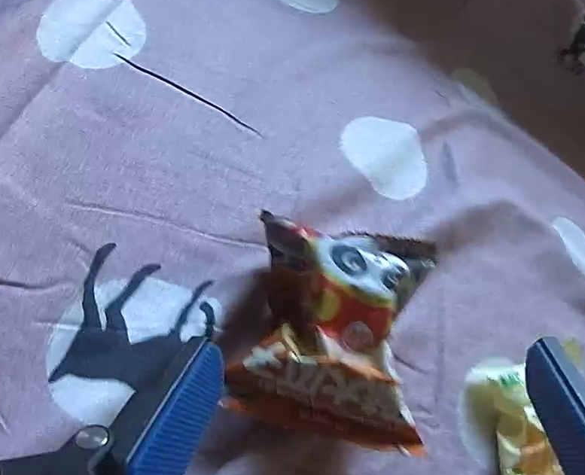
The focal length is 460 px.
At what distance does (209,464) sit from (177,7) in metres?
0.258

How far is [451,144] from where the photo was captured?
318 millimetres

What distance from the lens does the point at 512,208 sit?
1.010 feet

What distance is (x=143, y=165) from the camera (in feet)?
0.672

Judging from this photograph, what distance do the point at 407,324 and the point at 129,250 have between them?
0.136m

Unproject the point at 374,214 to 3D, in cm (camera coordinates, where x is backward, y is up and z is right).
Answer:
(-24.7, 1.2, 4.4)

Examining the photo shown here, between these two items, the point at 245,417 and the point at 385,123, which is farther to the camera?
the point at 385,123

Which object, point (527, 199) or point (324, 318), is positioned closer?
point (324, 318)

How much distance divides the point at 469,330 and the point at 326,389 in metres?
0.123

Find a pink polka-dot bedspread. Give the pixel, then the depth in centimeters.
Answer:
(1,196), 16.3 centimeters

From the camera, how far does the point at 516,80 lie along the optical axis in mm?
424

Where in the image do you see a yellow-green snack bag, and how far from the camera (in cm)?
[512, 444], 19.1 cm

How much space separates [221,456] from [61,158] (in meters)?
0.138

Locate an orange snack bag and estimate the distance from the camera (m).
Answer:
[332,377], 0.148 m

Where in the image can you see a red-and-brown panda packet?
(350,279)

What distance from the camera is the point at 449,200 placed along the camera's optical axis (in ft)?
0.908

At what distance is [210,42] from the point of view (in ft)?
0.874

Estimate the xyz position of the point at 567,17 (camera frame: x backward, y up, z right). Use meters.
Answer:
(-0.387, 0.237, 0.283)

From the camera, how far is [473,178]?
30.5cm

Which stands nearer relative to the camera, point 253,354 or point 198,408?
point 198,408

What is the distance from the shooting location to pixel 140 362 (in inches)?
6.03
